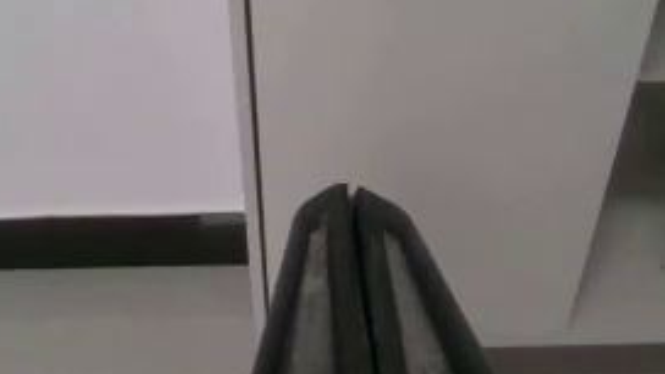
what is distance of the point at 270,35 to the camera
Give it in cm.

approximately 39.1 cm

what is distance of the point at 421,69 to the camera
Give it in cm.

approximately 41.0 cm

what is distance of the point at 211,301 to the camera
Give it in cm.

approximately 69.8 cm

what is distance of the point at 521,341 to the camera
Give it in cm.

approximately 53.7 cm

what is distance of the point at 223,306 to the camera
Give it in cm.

approximately 69.4 cm

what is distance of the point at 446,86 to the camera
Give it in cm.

approximately 41.8 cm

